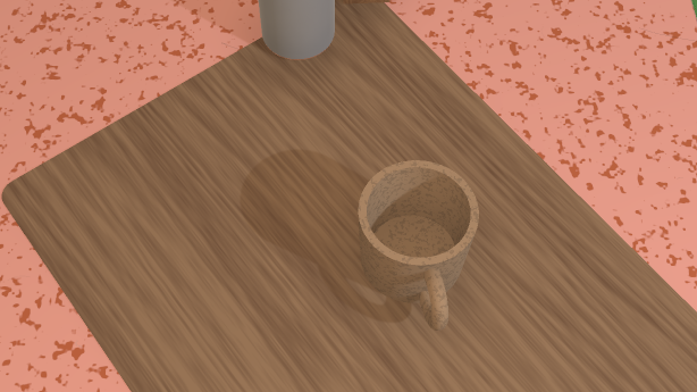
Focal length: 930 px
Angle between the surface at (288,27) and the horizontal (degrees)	90
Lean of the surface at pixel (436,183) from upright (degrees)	2
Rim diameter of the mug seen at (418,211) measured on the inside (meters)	0.061
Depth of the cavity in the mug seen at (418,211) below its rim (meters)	0.054
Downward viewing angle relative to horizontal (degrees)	59
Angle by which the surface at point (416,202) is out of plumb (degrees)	3
